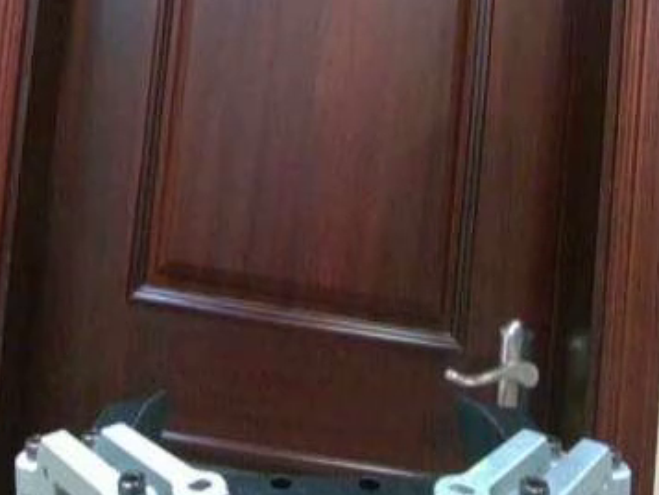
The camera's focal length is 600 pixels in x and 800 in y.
Estimate the true distance between point (593, 285) and the door at pixel (329, 74). In inches, please.
=> Around 14.4 inches
Estimate depth: the door at pixel (329, 74). In inches, please.
=> Around 30.5 inches
How far away from the viewer does point (602, 84) sit, in inches?
=> Around 28.9 inches
How far are point (658, 303) and point (602, 84) from each other, in inches?
=> Around 7.9 inches
